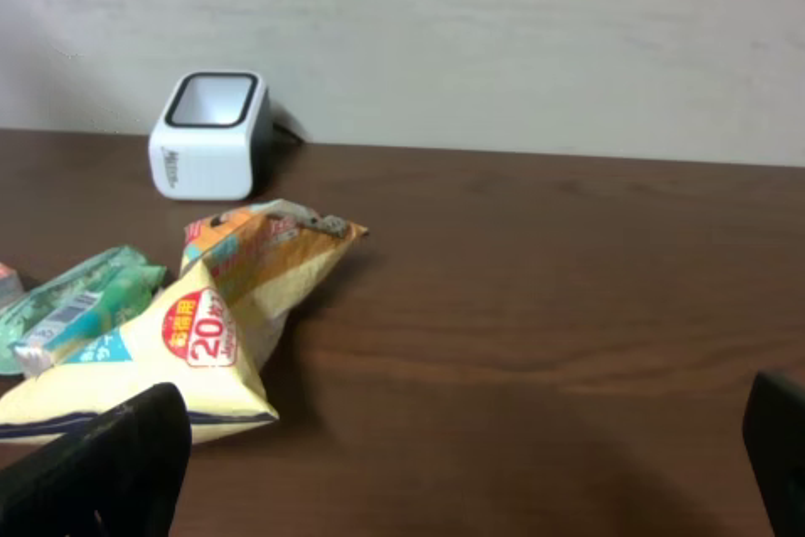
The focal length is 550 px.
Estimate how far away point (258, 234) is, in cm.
30.3
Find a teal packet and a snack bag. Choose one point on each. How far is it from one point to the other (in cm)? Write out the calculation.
Teal packet: pixel (96, 312), depth ~ 28.8 cm
Snack bag: pixel (175, 345), depth ~ 22.9 cm
Difference in the image plane ~ 7.3 cm
Depth difference = 28.8 - 22.9 = 5.9 cm
Total distance = sqrt(difference in the image plane**2 + depth difference**2) = sqrt(7.3**2 + 5.9**2) = 9.4 cm
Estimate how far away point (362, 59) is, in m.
0.564
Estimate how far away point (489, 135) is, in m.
0.599
